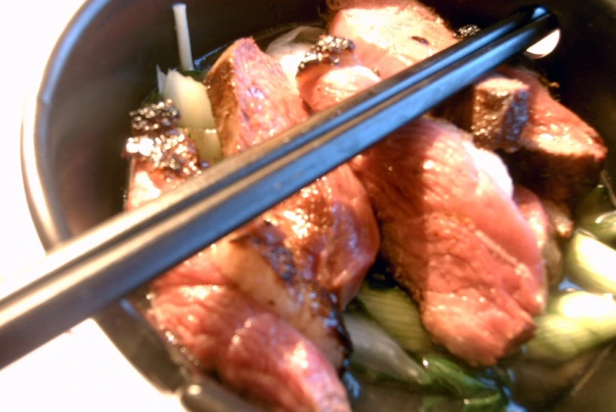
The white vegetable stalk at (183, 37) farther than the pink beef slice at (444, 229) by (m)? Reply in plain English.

0.037 m, approximately.

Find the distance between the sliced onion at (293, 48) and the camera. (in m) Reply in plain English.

0.222 m or so.

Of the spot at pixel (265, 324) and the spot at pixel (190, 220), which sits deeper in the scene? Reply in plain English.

Probably the spot at pixel (265, 324).

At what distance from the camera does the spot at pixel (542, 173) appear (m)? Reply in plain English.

About 0.188 m from the camera.

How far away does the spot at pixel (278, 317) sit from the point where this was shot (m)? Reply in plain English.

0.152 m, roughly.

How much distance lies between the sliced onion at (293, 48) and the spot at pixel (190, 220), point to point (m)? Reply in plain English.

About 0.105 m.

